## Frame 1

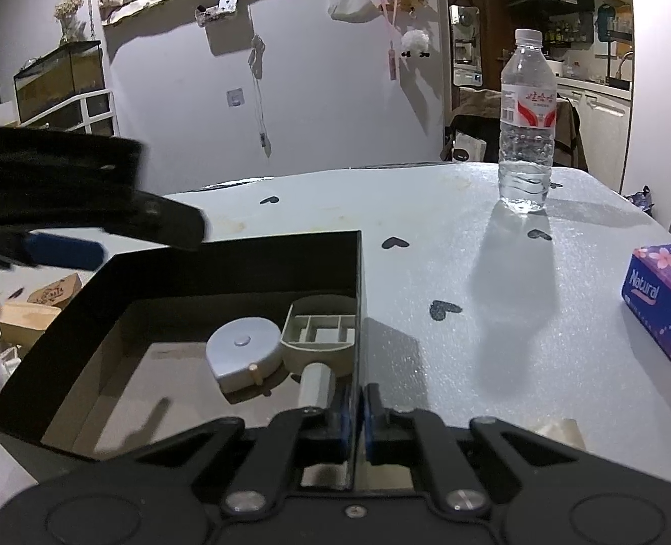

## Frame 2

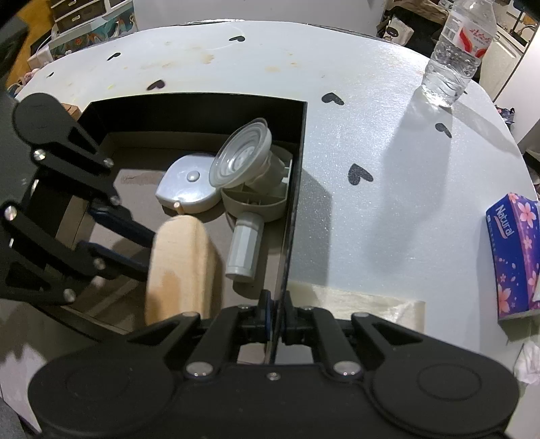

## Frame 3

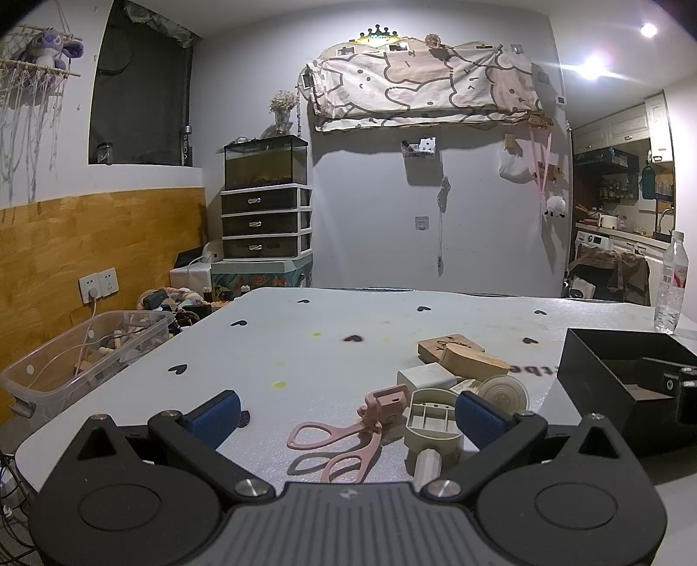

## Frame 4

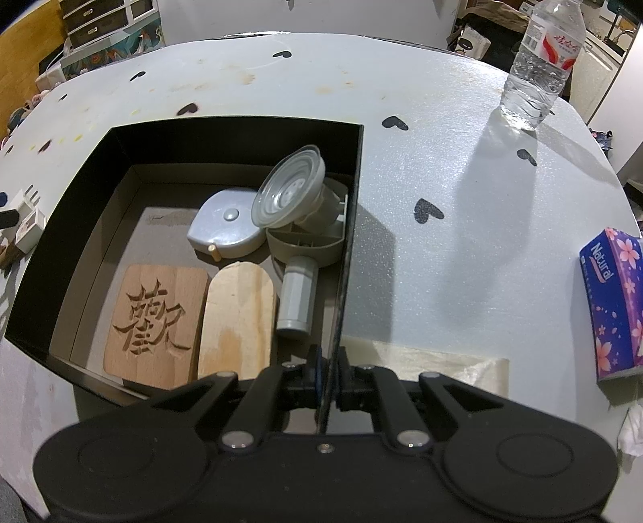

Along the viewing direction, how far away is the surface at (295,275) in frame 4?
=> 0.172m
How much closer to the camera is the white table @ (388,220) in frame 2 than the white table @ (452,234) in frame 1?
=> 0.176m
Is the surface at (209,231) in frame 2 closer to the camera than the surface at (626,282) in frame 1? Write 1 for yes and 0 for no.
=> 1
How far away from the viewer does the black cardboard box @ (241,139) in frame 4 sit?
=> 0.183m
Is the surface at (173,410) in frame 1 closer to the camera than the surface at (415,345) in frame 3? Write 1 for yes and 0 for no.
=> 1
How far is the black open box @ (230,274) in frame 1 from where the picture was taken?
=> 0.266m
